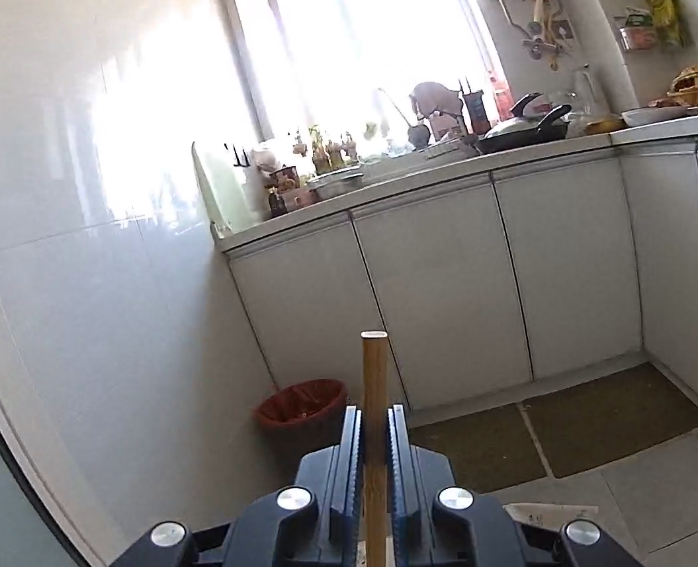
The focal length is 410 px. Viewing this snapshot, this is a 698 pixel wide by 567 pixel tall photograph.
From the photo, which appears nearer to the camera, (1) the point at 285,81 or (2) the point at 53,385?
(2) the point at 53,385

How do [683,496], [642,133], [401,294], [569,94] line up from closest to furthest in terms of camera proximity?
[683,496], [642,133], [401,294], [569,94]

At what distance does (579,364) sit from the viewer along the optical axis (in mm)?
1115

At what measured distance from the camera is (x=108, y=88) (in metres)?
0.77

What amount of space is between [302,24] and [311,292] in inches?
51.89

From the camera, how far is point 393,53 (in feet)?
5.20

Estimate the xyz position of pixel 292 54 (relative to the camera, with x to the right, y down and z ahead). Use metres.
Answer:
(-0.270, -1.055, 1.653)

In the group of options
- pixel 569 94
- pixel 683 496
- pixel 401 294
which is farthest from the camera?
pixel 569 94

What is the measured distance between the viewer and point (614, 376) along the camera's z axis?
1.11 metres

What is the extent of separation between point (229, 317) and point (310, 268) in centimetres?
27.0

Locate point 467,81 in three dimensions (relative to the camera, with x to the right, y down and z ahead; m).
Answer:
(0.481, -0.864, 1.519)

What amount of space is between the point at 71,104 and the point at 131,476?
2.426 feet

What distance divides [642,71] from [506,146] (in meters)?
0.66

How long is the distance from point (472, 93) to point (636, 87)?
65.3 cm

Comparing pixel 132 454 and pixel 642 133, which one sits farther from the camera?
pixel 642 133

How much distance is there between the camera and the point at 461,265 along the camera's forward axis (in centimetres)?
109.5

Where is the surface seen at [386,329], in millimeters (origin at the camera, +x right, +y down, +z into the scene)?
(109, 134, 1174)

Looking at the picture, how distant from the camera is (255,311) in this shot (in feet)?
4.01

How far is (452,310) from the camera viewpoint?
44.47 inches

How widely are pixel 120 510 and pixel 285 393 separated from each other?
2.205 ft

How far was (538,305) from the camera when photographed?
1.08 meters

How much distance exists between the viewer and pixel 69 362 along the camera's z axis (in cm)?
54.9

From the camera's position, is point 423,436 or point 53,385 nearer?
point 53,385
